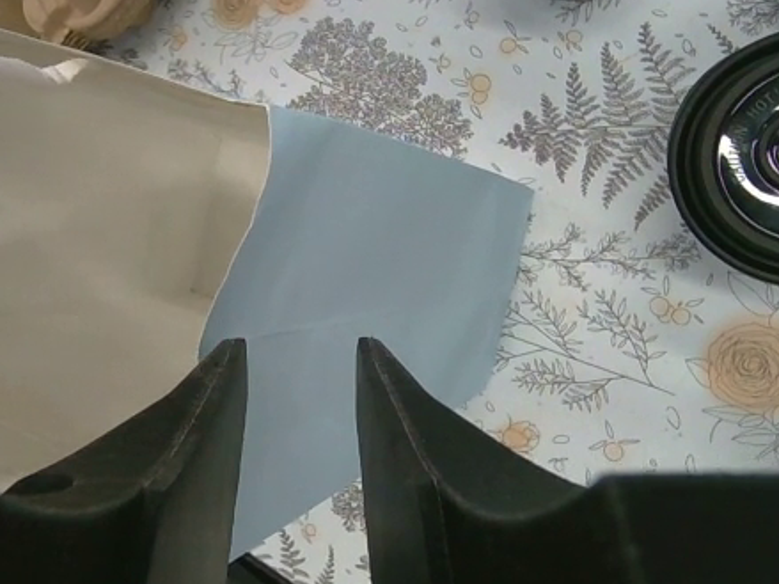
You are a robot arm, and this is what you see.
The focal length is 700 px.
Input: Gripper yanks the black lid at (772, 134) sideways, camera view: which way does it go, left or right?
Output: left
Input: If the black lid must leave the photo by the nearest side, which way does it travel, left or right?
Output: right
